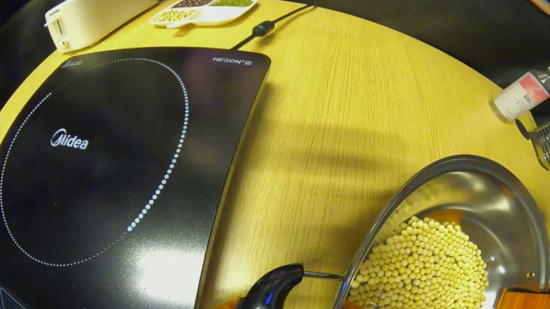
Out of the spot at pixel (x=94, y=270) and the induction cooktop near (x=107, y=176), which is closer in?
When the spot at pixel (x=94, y=270) and the induction cooktop near (x=107, y=176) are compared by distance to the camera, the closer is the spot at pixel (x=94, y=270).
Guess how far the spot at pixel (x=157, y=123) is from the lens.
From the viewpoint of this photo, the spot at pixel (x=157, y=123) is 16.4 cm away.
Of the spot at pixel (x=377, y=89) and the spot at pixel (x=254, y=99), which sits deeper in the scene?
In terms of distance to the camera, between the spot at pixel (x=377, y=89) and the spot at pixel (x=254, y=99) the larger belongs to the spot at pixel (x=377, y=89).
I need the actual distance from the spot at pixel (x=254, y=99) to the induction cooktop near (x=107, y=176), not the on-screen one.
A straight line from the spot at pixel (x=254, y=99) to the induction cooktop near (x=107, y=176) would be 12.4 cm long.
